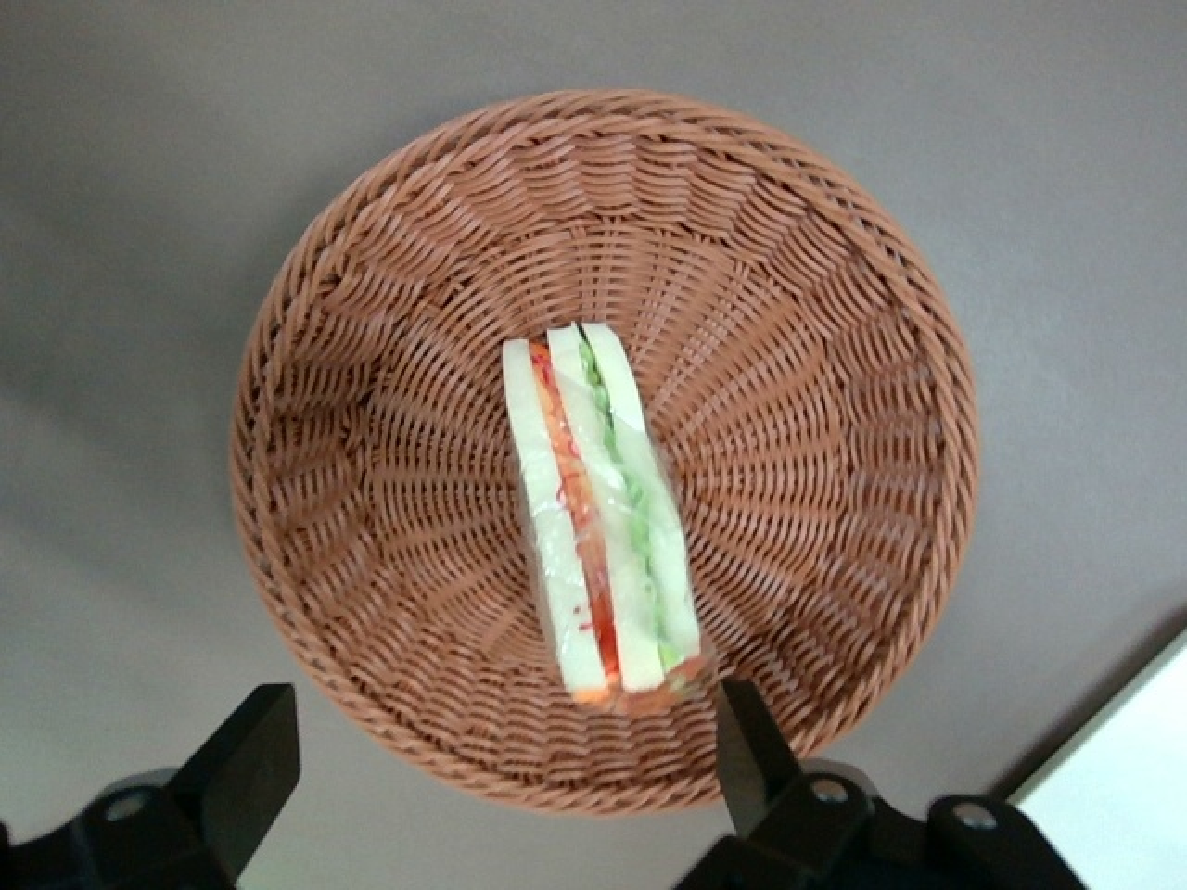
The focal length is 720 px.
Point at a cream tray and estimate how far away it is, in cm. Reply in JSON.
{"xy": [1132, 788], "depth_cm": 36.8}
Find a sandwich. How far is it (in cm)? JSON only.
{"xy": [598, 529], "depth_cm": 23.7}
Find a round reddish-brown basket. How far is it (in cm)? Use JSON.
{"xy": [371, 464], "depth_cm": 32.4}
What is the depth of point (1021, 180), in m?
0.30
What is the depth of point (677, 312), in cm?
30.5
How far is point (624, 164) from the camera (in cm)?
26.8
